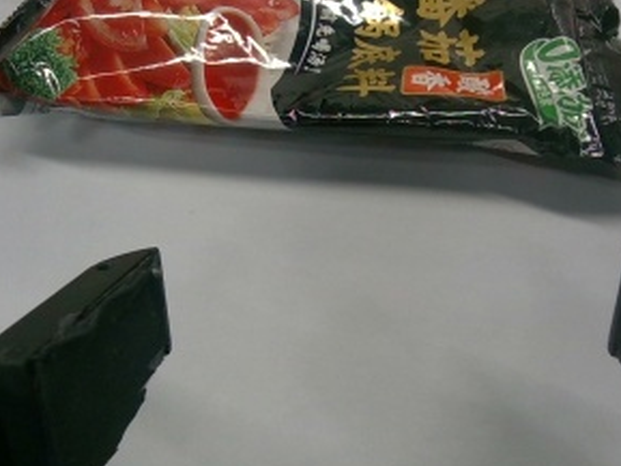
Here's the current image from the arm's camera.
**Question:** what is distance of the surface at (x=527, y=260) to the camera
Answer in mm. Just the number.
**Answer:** 139

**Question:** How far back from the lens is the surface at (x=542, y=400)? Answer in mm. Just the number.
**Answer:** 117

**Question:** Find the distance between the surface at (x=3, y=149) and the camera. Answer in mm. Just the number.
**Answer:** 189

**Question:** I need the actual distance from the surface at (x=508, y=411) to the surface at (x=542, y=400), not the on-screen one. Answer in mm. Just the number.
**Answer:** 10

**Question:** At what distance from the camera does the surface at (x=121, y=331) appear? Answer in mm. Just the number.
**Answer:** 76

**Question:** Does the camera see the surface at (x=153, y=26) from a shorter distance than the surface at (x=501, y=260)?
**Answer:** No.

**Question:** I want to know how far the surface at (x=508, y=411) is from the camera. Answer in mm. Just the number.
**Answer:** 117

